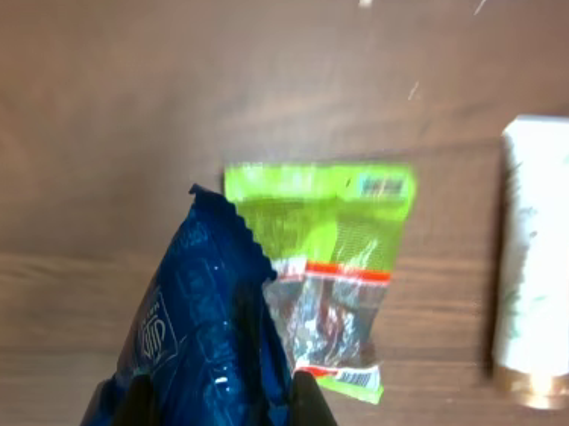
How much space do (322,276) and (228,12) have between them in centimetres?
20.8

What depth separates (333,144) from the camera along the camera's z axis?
391mm

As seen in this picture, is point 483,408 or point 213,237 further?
point 483,408

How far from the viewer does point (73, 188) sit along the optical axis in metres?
0.357

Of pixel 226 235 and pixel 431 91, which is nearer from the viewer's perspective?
pixel 226 235

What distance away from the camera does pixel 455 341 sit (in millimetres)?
419

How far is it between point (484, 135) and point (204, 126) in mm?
220

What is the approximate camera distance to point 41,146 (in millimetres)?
351

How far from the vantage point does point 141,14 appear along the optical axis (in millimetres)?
360

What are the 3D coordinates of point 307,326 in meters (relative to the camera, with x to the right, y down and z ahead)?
(0.015, 0.082, 0.359)

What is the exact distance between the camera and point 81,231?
35.9 centimetres

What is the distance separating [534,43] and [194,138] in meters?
0.275

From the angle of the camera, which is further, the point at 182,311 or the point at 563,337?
the point at 563,337

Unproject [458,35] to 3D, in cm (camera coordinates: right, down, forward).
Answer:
(13.2, -13.7, 40.5)

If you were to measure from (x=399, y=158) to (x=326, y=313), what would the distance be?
134 millimetres

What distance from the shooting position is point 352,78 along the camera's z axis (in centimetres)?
39.1

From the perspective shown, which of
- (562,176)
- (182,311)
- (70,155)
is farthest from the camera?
(562,176)

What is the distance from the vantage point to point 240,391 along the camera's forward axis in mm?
77

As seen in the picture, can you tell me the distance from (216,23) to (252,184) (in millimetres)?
125

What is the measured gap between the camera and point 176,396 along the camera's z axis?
0.077 meters

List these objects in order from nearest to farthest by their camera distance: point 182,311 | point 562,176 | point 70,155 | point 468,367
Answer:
point 182,311 < point 70,155 < point 562,176 < point 468,367

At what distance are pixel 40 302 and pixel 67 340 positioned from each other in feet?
0.120

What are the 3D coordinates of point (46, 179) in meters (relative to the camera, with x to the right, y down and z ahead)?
(-0.180, -0.026, 0.353)
